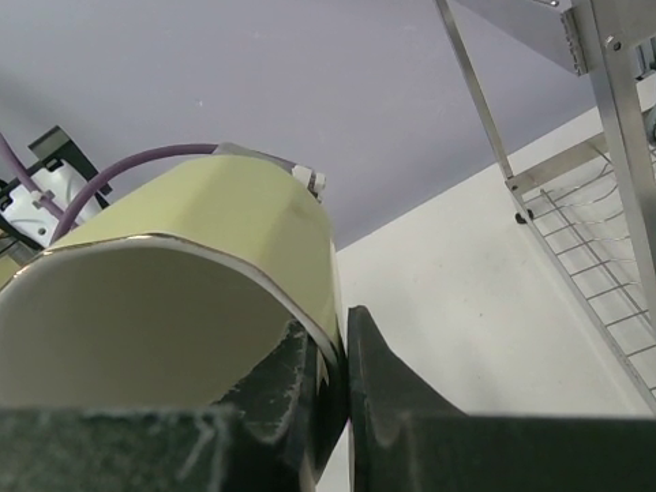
How far do you reckon the point at (460, 153) is from the point at (303, 312) (inches)?
=> 33.8
Could you estimate how far the point at (566, 127) is from the camera (inches)?
=> 32.3
In this image, is the point at (156, 428) over 2 inches away from the camera?
=> no
Which is farther out, the point at (460, 153) or the point at (303, 312)?
=> point at (460, 153)
Give me the depth of the point at (568, 213). (in inches)
=> 26.4
Depth reading at the point at (314, 312) (inches)?
=> 4.6
